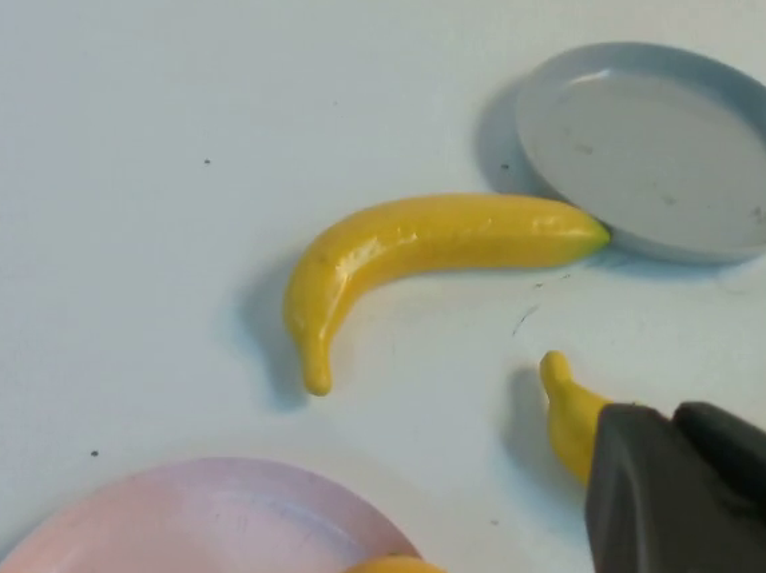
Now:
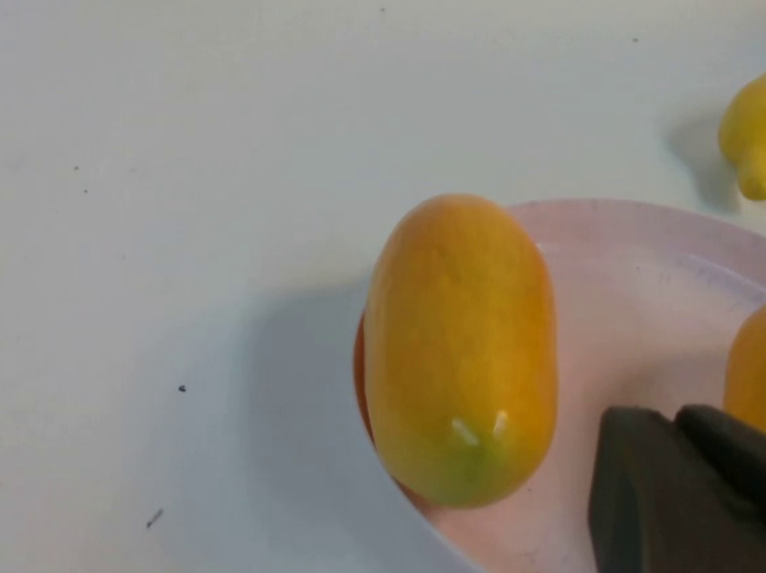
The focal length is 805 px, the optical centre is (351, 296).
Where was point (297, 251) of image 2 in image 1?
out of view
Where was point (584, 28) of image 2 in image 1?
[154, 152]
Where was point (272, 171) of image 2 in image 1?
out of view
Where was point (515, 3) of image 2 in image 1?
[77, 122]
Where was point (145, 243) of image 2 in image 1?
out of view
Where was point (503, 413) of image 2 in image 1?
out of view
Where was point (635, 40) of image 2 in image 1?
[206, 162]
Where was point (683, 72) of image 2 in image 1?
[254, 204]
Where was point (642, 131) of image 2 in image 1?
[217, 304]
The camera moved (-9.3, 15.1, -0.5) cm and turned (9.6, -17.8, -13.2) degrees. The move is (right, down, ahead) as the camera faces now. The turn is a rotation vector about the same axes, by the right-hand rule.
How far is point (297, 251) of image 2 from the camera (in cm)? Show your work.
Same point in image 1: out of view, so can't triangulate
Depth ≈ 33.5 cm
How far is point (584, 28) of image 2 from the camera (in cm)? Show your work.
Same point in image 1: (154, 152)
Lens distortion: small
Corrected for the turn = (154, 152) rotated by (-9.6, 17.8, 13.2) degrees = (429, 279)
Shift in y = 279 − 28 = 251 px
Pixels from centre = 279 − 296 = -17 px
Depth = (focal length × move down − pixels from centre × move ahead) / shift = (805 × 15.1 − (-17) × (-0.5)) / 251 = (12155.5 − 8.5) / 251 = 12147 / 251 = 48.4 cm
